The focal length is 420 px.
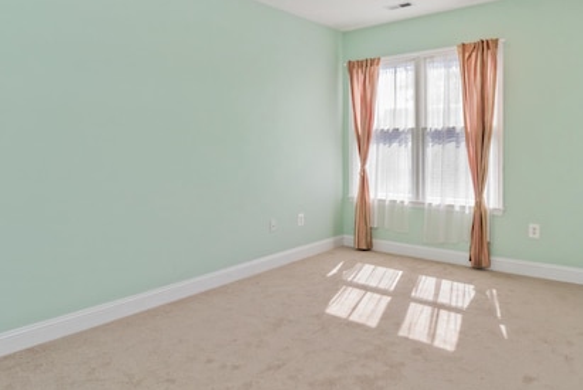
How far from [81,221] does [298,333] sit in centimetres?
160

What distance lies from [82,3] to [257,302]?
2.41 m

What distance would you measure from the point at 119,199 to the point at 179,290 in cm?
87

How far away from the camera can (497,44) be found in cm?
369

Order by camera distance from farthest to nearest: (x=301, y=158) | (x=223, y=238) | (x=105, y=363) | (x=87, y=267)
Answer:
1. (x=301, y=158)
2. (x=223, y=238)
3. (x=87, y=267)
4. (x=105, y=363)

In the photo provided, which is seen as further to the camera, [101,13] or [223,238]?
[223,238]

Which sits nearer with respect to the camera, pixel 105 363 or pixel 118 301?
pixel 105 363

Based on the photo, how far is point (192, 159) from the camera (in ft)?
11.6

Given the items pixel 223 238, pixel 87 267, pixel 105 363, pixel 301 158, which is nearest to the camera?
pixel 105 363

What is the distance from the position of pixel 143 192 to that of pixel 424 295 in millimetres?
2295

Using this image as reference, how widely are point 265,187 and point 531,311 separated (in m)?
2.48

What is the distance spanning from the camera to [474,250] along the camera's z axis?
3951 mm

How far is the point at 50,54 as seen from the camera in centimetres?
273

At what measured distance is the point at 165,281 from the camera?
344 centimetres

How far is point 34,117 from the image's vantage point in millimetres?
2693

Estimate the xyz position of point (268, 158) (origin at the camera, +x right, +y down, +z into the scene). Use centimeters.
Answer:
(-21, -37, 419)

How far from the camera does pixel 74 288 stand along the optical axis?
2.94 metres

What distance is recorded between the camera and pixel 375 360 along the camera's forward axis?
2.38 metres

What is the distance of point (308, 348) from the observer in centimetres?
257

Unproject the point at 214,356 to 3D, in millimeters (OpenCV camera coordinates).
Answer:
(-422, 908, 2526)

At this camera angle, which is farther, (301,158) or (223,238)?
(301,158)

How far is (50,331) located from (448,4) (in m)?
4.14

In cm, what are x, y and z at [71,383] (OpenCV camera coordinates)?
(-109, 93, 231)
